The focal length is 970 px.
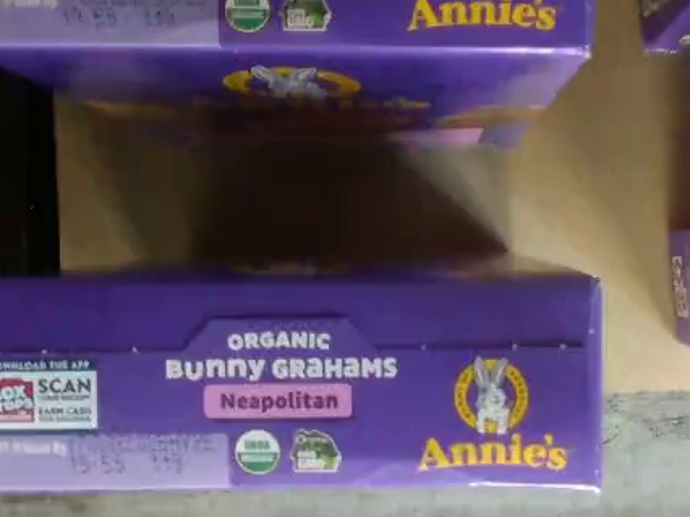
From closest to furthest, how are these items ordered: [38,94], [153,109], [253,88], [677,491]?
[253,88]
[153,109]
[38,94]
[677,491]

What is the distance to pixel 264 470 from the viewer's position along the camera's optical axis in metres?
0.209

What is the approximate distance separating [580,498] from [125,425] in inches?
12.31

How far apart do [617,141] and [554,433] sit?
22.5 cm

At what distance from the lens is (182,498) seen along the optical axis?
49.0 cm

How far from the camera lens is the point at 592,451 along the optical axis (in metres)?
0.204

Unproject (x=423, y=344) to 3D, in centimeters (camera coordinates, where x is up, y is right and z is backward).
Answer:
(-1.8, 1.7, -20.6)

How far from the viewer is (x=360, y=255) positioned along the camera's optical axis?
0.410 metres

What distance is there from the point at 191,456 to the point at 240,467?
1.1cm

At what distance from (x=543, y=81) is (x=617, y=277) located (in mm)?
182

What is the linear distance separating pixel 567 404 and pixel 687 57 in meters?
0.243

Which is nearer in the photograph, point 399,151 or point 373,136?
point 373,136

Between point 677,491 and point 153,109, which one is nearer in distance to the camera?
point 153,109

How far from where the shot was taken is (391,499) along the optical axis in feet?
1.569

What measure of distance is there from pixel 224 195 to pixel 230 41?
20.7 cm

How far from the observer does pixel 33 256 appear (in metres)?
0.381

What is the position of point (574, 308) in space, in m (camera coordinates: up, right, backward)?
(-0.011, 0.048, -0.204)

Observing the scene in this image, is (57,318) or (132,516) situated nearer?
(57,318)

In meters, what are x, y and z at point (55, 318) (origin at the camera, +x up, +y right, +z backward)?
(-0.013, -0.062, -0.213)

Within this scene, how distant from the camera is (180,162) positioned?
1.368ft

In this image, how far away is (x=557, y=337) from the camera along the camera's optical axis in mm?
204

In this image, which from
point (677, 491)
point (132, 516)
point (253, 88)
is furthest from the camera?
point (132, 516)

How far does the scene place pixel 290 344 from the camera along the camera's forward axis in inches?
8.17
